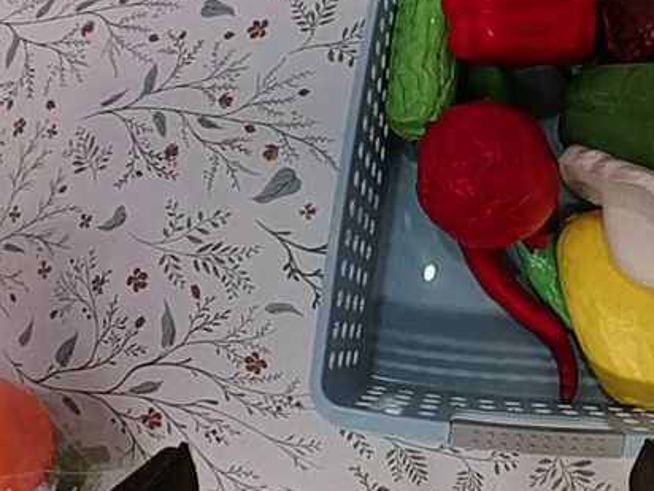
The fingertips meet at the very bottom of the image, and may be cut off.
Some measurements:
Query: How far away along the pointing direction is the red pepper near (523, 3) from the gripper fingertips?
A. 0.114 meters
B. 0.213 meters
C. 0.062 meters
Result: B
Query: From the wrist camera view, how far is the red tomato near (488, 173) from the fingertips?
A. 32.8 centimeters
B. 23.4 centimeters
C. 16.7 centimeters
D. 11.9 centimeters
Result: C
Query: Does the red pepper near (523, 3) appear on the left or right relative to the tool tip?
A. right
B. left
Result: A
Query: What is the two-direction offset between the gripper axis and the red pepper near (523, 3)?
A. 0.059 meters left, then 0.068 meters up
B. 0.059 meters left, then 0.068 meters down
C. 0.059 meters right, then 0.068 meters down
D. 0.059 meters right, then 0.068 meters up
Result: D
